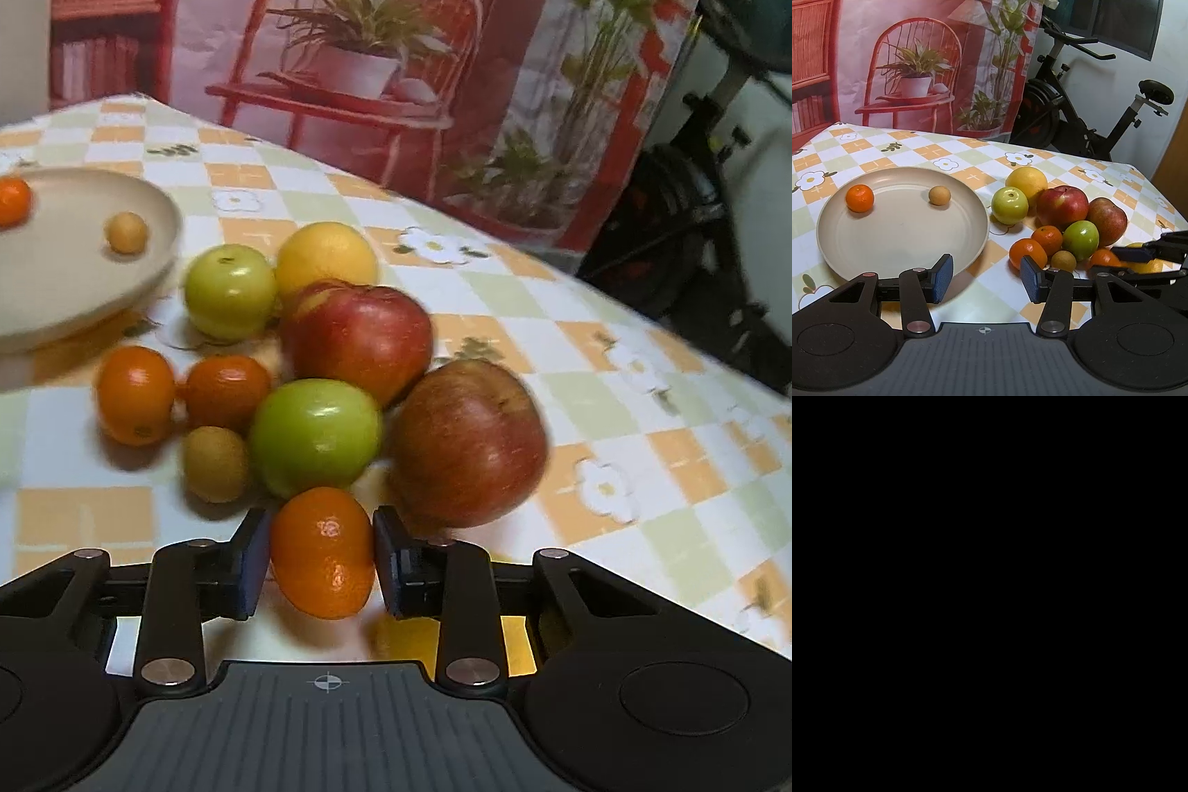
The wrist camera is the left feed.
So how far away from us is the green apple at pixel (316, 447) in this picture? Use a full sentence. The depth of the green apple at pixel (316, 447) is 17.6cm.
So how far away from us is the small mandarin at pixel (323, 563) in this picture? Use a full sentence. The depth of the small mandarin at pixel (323, 563) is 12.9cm.
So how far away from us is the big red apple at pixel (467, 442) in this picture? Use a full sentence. The depth of the big red apple at pixel (467, 442) is 17.0cm.
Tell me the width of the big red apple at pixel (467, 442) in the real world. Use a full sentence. The real-world width of the big red apple at pixel (467, 442) is close to 6.4cm.
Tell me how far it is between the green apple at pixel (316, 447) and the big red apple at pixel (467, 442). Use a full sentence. The vector from the green apple at pixel (316, 447) to the big red apple at pixel (467, 442) has a length of 5.1cm.
